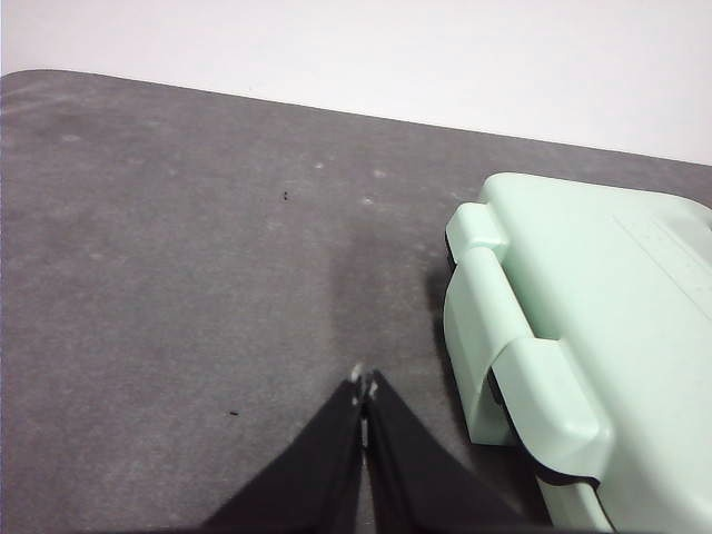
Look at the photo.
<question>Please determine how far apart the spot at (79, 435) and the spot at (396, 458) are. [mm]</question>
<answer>Close to 200 mm.</answer>
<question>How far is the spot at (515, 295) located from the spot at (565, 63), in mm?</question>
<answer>Roughly 523 mm in a straight line.</answer>
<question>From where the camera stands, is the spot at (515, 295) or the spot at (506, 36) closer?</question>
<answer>The nearer one is the spot at (515, 295).</answer>
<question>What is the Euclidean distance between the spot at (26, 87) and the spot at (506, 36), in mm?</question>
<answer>The distance is about 569 mm.</answer>
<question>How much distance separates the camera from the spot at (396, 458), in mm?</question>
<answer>That's 82 mm.</answer>
